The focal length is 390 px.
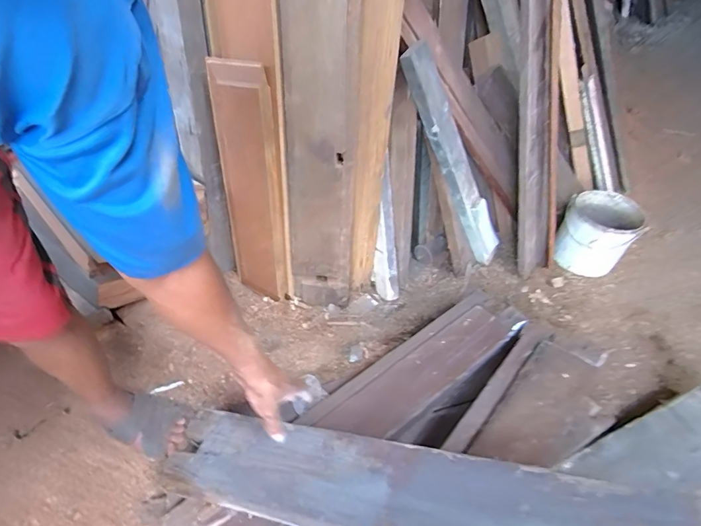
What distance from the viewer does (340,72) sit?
74.2 cm

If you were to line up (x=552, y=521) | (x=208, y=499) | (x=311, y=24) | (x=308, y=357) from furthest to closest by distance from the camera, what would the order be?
(x=308, y=357) → (x=311, y=24) → (x=208, y=499) → (x=552, y=521)

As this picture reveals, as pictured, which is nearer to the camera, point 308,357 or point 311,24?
point 311,24

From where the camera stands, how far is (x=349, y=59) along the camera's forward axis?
2.397 ft

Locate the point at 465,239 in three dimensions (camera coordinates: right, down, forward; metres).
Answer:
(0.331, -0.068, 1.168)

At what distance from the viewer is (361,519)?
21.61 inches

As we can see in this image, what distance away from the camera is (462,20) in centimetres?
98.3

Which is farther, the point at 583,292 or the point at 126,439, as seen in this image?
the point at 583,292

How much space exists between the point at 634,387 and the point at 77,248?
1360 mm

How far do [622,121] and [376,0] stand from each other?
1.772 meters

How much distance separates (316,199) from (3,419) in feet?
2.965

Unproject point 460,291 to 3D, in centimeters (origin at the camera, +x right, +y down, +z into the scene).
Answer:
(30.8, 8.2, 114.2)

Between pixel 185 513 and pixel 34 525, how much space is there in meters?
0.306

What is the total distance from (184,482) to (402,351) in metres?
0.500

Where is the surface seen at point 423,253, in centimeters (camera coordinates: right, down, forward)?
(22.0, -2.9, 123.0)

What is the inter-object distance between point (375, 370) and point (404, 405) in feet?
0.360

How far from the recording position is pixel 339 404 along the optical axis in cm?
81.1

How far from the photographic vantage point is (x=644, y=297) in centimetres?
117.2

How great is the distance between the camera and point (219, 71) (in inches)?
31.89

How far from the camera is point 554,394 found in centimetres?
73.1

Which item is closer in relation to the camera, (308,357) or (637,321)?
(308,357)

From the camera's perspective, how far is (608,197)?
1191mm

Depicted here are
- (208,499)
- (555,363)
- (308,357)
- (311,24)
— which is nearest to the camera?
(208,499)
